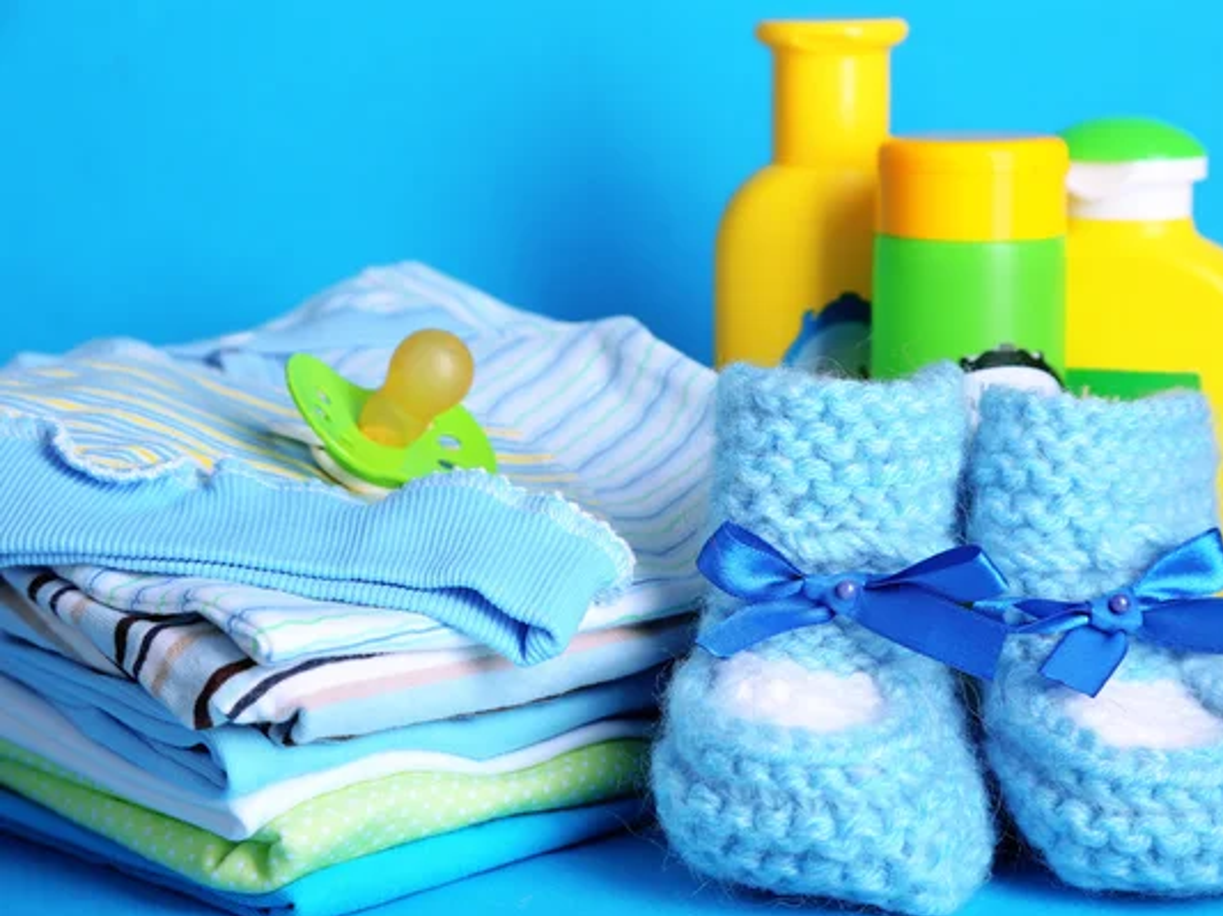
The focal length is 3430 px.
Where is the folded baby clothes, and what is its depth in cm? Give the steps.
Pixel: (329, 620)
Edges: (49, 593), (691, 607)
Size in the image = sqrt((691 - 49)^2 + (607 - 593)^2) = 642 px
Real size: about 13.4 cm
Depth = focal length * real size / size in the image = 3430 * 13.4 / 642 = 71.6 cm
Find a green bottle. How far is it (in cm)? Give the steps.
Pixel: (971, 255)
Edges: (967, 368), (980, 138)
Size in the image = sqrt((980 - 967)^2 + (368 - 138)^2) = 230 px
Real size: about 5.4 cm
Depth = focal length * real size / size in the image = 3430 * 5.4 / 230 = 80.5 cm
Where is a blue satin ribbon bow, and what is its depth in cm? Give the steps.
Pixel: (857, 600)
Edges: (698, 568), (1006, 625)
Size in the image = sqrt((1006 - 698)^2 + (625 - 568)^2) = 313 px
Real size: about 6.6 cm
Depth = focal length * real size / size in the image = 3430 * 6.6 / 313 = 72.3 cm
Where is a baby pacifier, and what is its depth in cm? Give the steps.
Pixel: (393, 414)
Edges: (301, 414), (469, 414)
Size in the image = 469 - 301 = 168 px
Real size: about 4.0 cm
Depth = focal length * real size / size in the image = 3430 * 4.0 / 168 = 81.7 cm
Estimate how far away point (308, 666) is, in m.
0.709
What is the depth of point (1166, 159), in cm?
83.3
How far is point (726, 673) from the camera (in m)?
0.731
